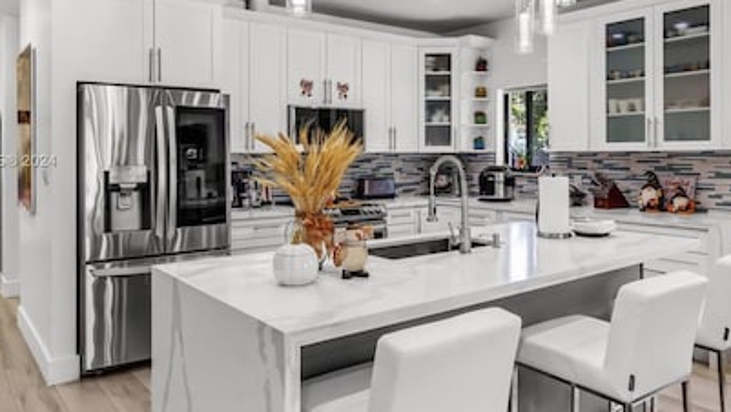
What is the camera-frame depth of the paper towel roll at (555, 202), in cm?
285.0
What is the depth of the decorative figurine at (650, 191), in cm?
453.5
